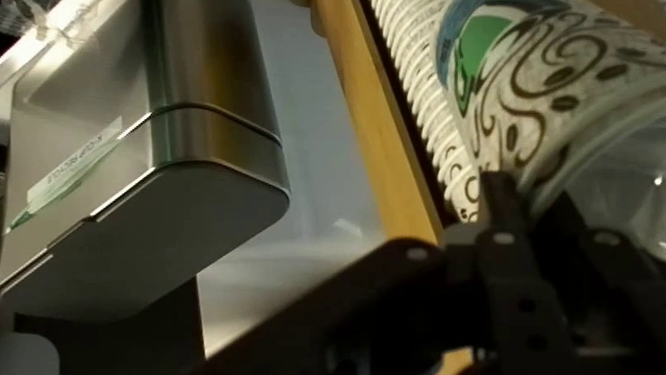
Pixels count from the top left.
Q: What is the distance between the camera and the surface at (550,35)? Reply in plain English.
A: The image puts the surface at (550,35) at a depth of 0.171m.
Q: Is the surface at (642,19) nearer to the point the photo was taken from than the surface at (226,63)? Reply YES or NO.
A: YES
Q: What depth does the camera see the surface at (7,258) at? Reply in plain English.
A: The range from the camera to the surface at (7,258) is 0.506m.
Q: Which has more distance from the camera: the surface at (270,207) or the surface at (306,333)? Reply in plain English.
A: In this photo, of the surface at (306,333) and the surface at (270,207), the more distant one is the surface at (270,207).
